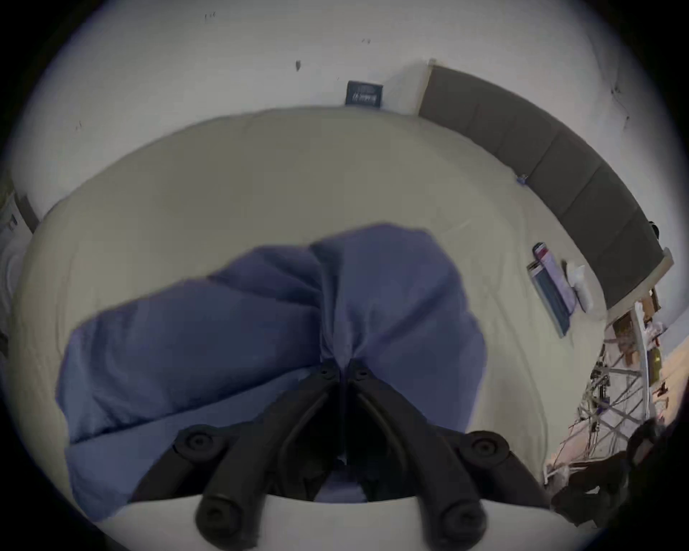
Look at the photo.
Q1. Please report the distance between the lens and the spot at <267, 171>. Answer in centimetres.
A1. ~26.9 cm

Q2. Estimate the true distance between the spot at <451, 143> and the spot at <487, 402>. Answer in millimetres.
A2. ~657 mm

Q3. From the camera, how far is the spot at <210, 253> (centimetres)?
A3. ~17.7 cm

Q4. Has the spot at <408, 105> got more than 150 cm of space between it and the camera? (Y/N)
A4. N

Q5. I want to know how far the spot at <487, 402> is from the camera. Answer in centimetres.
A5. ~13.8 cm

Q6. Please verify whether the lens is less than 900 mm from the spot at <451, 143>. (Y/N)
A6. Y

